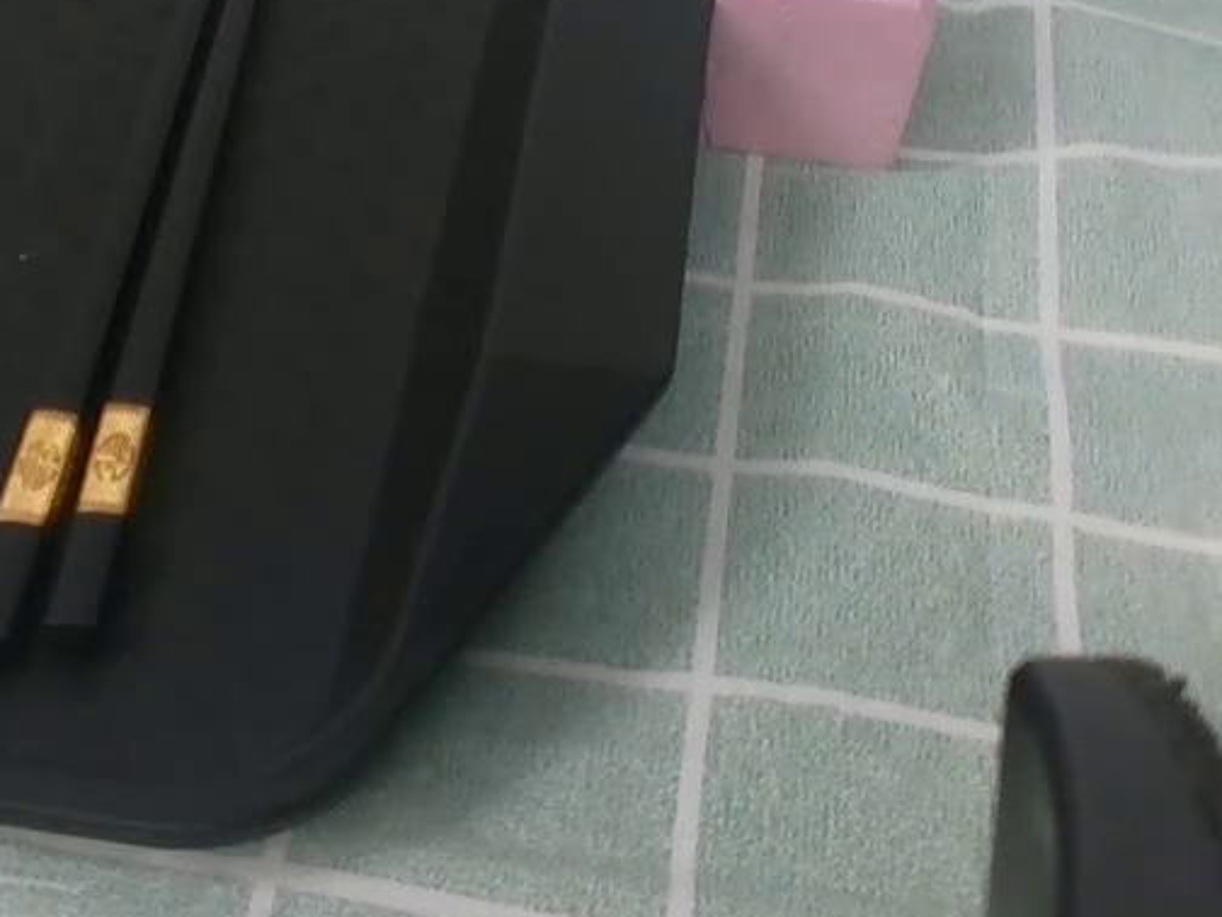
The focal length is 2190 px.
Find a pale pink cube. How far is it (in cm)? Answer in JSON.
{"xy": [823, 27], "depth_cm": 34.7}
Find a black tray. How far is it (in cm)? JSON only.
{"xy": [423, 360], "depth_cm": 31.4}
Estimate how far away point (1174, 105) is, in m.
0.375
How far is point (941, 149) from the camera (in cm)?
36.5
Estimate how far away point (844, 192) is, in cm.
35.4
